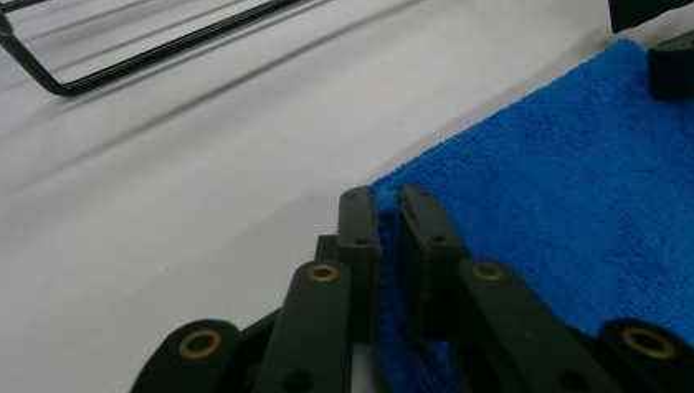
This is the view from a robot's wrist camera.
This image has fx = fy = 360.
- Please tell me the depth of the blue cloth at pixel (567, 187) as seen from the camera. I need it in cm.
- 10.5cm
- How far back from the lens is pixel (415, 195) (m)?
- 0.086m
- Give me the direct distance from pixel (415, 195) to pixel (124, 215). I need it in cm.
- 8.4cm
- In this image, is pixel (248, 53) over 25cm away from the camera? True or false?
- False
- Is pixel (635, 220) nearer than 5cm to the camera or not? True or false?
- False
